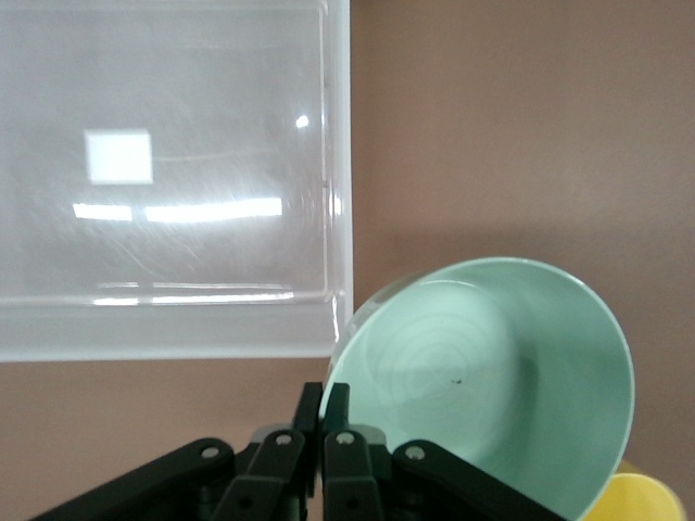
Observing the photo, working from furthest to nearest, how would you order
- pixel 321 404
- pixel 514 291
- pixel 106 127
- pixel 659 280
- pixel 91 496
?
pixel 659 280 → pixel 106 127 → pixel 514 291 → pixel 321 404 → pixel 91 496

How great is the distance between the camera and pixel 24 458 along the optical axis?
0.313 metres

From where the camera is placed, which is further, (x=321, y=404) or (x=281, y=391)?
(x=281, y=391)

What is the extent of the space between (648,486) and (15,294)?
0.446m

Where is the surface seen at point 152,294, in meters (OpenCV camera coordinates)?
(-0.145, 0.022, 0.306)

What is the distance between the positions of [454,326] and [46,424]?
12.37 inches

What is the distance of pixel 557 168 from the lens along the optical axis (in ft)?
1.002

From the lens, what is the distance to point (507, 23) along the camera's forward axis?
0.295 metres

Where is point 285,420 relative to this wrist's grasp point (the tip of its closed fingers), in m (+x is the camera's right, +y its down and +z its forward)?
(-0.039, 0.055, 0.152)

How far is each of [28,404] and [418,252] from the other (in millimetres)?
309

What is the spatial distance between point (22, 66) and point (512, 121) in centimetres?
34.5

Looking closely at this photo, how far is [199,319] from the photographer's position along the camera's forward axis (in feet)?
0.975

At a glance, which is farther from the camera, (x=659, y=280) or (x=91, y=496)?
(x=659, y=280)

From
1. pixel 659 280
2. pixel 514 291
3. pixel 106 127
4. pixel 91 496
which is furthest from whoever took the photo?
pixel 659 280

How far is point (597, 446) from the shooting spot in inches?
6.15

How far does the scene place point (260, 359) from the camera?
1.022 ft

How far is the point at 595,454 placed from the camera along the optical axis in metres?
0.156

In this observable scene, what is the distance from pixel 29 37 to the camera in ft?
0.942

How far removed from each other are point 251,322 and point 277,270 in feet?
0.137

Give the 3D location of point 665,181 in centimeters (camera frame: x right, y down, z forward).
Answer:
(23.2, -6.2, 30.8)

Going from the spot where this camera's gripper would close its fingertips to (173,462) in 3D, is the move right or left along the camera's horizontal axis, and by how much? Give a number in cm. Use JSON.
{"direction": "left", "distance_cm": 3.4}

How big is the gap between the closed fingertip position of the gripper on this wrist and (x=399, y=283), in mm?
63

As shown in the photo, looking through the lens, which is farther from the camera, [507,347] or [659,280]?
[659,280]

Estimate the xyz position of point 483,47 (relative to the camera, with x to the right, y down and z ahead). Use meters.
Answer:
(0.094, -0.155, 0.297)

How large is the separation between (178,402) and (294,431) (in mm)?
228

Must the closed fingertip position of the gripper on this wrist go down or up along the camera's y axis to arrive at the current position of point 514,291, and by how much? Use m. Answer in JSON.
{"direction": "up", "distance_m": 0.051}

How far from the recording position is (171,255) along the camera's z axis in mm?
304
